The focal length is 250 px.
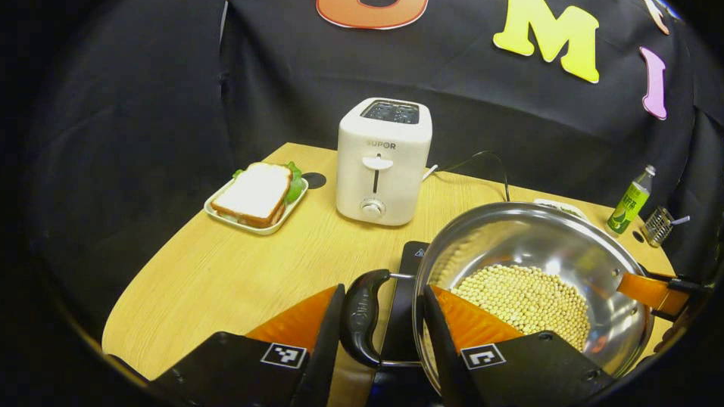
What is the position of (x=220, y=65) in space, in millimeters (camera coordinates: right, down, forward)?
(-407, -412, 475)

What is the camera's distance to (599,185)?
48.9 cm

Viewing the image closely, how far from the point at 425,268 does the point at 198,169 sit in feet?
2.148

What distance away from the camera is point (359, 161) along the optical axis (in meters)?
0.295

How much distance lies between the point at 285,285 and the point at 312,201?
0.175 metres

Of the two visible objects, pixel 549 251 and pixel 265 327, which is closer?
pixel 265 327

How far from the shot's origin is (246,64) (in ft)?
1.637

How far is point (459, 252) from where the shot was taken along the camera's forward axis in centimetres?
21.0

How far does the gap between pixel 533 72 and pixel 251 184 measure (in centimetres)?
68.0

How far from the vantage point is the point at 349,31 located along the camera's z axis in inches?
17.13

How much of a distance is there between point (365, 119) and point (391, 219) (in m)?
0.160

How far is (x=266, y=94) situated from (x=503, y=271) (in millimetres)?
673

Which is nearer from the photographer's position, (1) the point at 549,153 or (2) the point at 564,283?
(2) the point at 564,283

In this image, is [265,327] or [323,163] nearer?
[265,327]

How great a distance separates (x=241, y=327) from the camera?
0.195 m

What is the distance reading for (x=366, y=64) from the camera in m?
0.484

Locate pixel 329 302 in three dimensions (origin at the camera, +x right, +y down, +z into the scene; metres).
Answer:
(-0.020, 0.065, 0.129)

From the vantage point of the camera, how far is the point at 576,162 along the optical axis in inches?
19.19

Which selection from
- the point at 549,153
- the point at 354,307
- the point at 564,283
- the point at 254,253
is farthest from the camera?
the point at 549,153

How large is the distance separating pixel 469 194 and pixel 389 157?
25.4 centimetres

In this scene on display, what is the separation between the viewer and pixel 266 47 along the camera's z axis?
469 mm

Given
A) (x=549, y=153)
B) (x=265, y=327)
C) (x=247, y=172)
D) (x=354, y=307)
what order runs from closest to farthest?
(x=265, y=327) → (x=354, y=307) → (x=247, y=172) → (x=549, y=153)

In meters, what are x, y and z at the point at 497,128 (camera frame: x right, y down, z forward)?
(0.338, -0.211, 0.510)
